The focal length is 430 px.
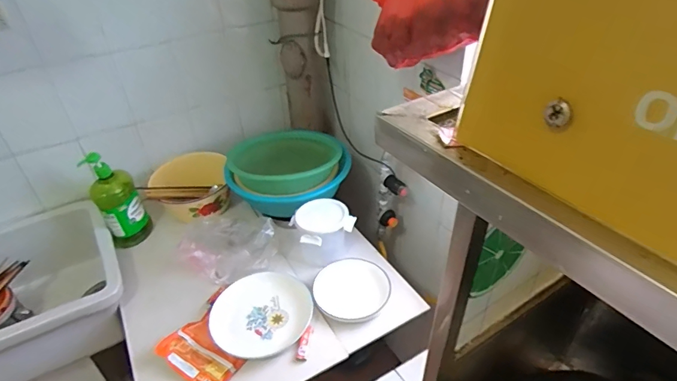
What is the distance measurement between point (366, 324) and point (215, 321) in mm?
326

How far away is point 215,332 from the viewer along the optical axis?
0.915 m

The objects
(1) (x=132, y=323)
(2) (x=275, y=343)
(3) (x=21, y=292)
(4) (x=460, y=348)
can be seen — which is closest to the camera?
(4) (x=460, y=348)

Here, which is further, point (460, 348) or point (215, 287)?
point (215, 287)

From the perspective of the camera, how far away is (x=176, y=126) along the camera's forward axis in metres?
1.281

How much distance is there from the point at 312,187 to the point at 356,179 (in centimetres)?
26.2

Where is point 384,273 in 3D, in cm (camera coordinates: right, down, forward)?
(10.9, 19.8, 101.7)

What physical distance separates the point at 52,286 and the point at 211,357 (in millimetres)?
597

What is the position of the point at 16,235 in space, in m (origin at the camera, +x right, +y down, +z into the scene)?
(-0.871, 0.124, 1.172)

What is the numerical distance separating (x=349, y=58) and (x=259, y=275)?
0.677m

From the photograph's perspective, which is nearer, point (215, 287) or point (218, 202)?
point (215, 287)

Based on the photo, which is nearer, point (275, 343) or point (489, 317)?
point (489, 317)

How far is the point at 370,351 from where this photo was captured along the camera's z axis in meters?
1.498

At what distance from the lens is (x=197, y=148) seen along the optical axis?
4.433ft

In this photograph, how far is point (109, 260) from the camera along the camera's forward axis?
112.4cm

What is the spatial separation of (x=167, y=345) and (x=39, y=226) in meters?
0.599

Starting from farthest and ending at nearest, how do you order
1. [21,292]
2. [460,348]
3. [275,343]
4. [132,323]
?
[21,292] → [132,323] → [275,343] → [460,348]

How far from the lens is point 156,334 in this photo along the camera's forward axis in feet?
3.176

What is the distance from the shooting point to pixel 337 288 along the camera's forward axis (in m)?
0.983

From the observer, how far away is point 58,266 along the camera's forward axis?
1193mm

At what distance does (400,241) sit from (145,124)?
2.666ft

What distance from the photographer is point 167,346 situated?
88.1 cm

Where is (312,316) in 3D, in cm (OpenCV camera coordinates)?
(-5.6, 27.0, 92.0)
